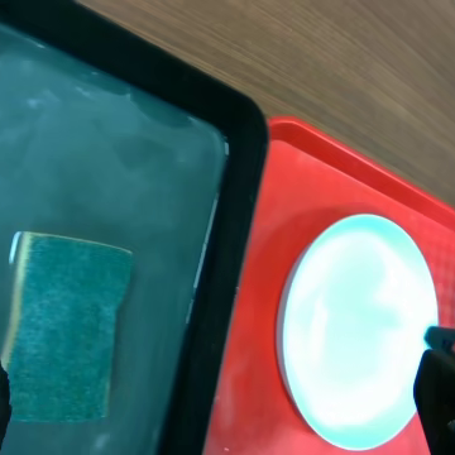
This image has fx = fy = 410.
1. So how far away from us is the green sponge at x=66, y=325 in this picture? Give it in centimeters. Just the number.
20.4
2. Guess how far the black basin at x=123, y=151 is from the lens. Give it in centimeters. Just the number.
25.4
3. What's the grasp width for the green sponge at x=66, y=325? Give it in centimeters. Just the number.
5.1
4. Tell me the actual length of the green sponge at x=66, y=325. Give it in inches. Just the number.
3.5
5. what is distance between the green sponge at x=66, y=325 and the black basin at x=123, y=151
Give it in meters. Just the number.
0.110
